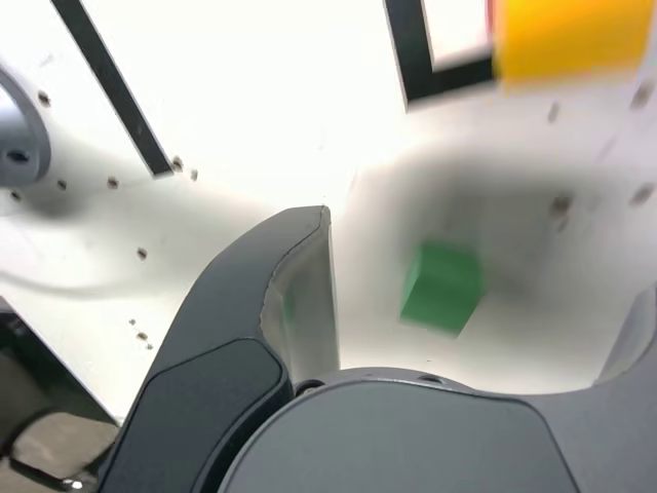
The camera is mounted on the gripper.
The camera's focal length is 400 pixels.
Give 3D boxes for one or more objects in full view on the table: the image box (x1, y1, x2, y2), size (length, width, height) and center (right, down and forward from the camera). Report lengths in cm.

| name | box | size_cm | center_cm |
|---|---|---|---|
| green cube | [401, 242, 484, 335] | [4.3, 3.5, 4.2] | [7.2, 2.3, 26.2] |

